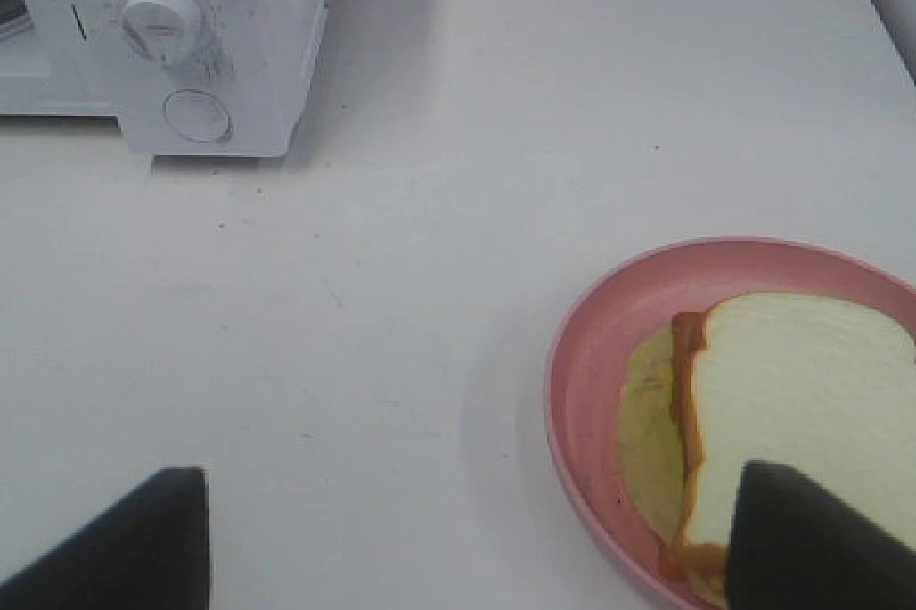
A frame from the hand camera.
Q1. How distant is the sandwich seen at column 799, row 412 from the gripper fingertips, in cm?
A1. roughly 27.5cm

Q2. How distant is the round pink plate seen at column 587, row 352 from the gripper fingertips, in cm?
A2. roughly 30.9cm

